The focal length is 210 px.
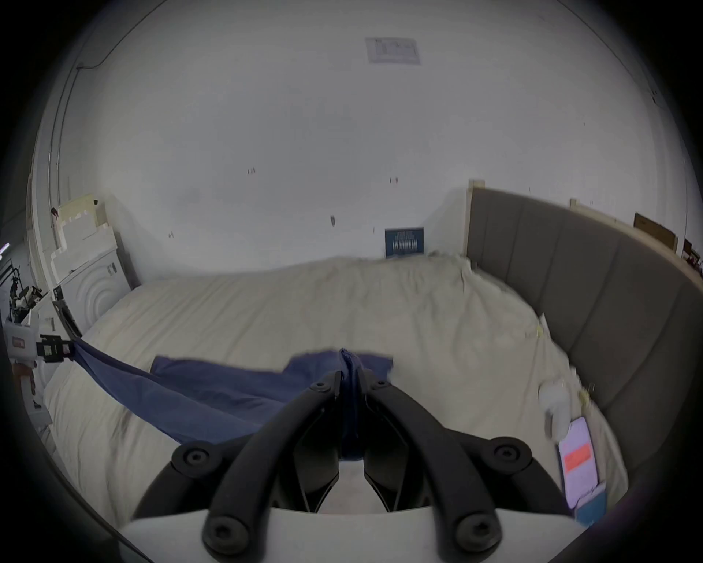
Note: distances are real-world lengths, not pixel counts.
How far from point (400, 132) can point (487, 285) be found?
680 mm

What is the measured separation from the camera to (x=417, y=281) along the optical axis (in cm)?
64.5

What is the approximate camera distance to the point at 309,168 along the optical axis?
0.767m

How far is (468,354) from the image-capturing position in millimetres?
357

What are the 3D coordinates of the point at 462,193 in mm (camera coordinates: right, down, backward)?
(504, -405, -811)

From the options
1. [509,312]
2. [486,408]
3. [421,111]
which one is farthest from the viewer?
[421,111]

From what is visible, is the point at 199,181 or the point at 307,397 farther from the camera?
the point at 199,181

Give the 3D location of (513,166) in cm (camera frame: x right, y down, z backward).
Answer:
(80.8, -57.6, -72.9)

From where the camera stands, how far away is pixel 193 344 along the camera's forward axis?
45.5 centimetres

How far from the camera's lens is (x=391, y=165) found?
76.8 centimetres

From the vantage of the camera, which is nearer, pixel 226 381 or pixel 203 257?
pixel 226 381

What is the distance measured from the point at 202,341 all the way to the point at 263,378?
10.57 inches

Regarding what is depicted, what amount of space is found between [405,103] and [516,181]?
0.672 meters

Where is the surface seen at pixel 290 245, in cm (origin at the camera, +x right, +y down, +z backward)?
(-27.9, -16.6, -91.7)

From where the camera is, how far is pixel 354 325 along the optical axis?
49.4 centimetres

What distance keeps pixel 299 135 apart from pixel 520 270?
904 mm

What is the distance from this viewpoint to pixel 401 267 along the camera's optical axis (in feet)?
2.512

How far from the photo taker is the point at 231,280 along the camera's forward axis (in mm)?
843

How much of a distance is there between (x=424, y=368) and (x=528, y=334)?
0.259m

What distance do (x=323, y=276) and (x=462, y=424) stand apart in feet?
2.092

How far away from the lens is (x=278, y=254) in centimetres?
93.3

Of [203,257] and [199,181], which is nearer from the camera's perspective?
[199,181]

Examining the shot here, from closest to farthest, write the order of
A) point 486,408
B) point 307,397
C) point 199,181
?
point 307,397 < point 486,408 < point 199,181
